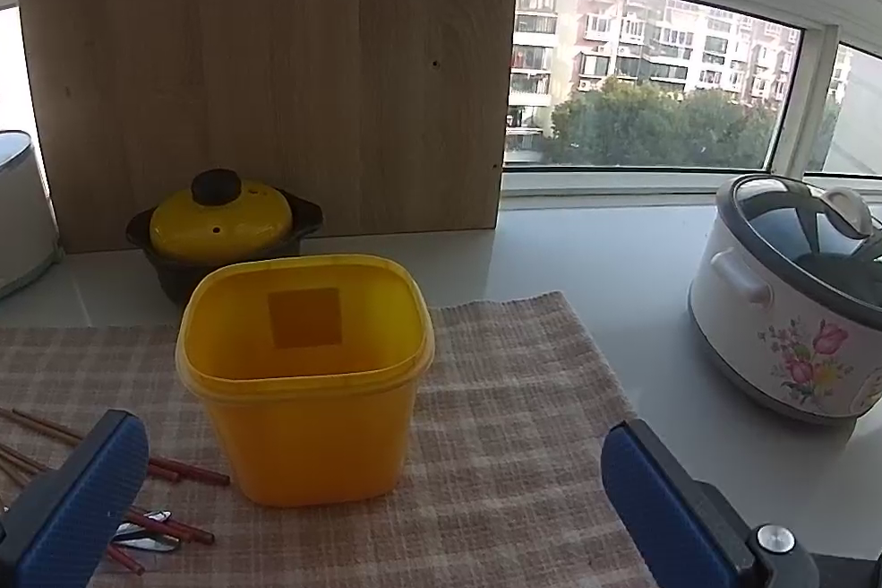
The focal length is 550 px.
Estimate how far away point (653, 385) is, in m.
0.452
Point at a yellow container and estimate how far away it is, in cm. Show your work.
Location: (303, 358)
Edge pixels: (296, 257), (319, 504)
Size in pixels = √((319 - 296)² + (504 - 257)²) = 248 px
True size ≈ 16.9 cm
Depth = focal length · true size / size in pixels = 550 · 16.9 / 248 = 37.5 cm
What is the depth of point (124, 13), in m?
0.504
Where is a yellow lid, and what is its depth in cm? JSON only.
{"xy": [223, 220], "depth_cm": 50.4}
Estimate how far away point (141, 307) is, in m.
0.544
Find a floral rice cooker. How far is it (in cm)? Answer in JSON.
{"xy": [810, 305], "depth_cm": 33.8}
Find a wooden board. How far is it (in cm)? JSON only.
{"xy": [318, 38], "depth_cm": 54.9}
